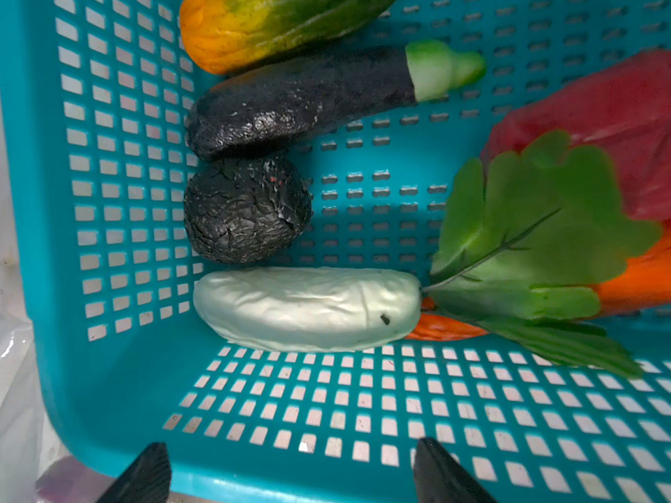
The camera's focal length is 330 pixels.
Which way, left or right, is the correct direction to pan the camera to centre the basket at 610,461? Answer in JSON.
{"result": "right"}

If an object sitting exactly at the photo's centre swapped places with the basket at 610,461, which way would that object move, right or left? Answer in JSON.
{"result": "right"}

